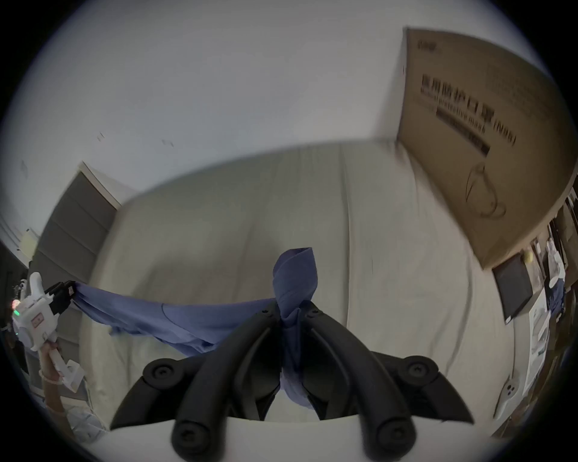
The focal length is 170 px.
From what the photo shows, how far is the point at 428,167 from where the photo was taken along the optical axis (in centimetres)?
42.0

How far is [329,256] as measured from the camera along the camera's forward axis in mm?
328

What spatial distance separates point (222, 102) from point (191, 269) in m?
0.520

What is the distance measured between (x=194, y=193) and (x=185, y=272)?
298 mm

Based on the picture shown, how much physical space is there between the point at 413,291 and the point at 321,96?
604 millimetres

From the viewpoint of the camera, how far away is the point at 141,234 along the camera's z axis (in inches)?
18.70

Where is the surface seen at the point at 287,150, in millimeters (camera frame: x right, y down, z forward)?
(-3, -294, 578)

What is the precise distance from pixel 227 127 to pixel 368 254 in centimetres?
59.3

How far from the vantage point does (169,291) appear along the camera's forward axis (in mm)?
334

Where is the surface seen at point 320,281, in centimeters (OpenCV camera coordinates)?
(5.8, 9.1, 30.2)

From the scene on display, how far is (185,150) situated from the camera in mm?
557

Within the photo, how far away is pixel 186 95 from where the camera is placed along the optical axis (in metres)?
0.382

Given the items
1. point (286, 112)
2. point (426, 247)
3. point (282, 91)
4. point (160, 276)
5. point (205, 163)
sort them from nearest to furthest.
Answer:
point (426, 247) < point (160, 276) < point (282, 91) < point (286, 112) < point (205, 163)

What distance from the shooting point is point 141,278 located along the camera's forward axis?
1.201ft

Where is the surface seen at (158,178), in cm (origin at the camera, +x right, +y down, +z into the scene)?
(-61.5, -25.2, 63.4)

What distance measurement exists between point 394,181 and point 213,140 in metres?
0.630

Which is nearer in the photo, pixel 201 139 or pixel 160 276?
pixel 160 276

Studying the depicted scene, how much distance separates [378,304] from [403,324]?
2.47 inches

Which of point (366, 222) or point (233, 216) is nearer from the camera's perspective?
point (366, 222)

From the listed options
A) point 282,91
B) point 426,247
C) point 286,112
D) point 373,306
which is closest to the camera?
point 373,306

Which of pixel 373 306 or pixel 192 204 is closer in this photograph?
pixel 373 306

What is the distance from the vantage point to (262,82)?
397 mm

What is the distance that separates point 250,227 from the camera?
0.400 metres
